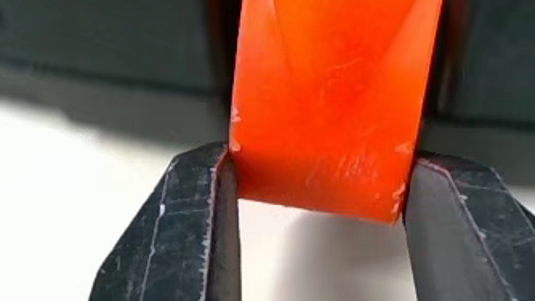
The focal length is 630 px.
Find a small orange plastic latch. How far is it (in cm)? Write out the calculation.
Position in the image: (333, 56)
Opposite edges: (234, 83), (421, 106)
Span in pixels = sqrt((421 - 234)^2 + (106 - 83)^2) = 188 px
Physical span: about 2.9 cm
Distance = focal length * physical span / span in pixels = 630 * 2.9 / 188 = 9.7 cm
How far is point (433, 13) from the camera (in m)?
0.091
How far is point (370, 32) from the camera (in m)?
0.094
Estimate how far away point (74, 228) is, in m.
0.126
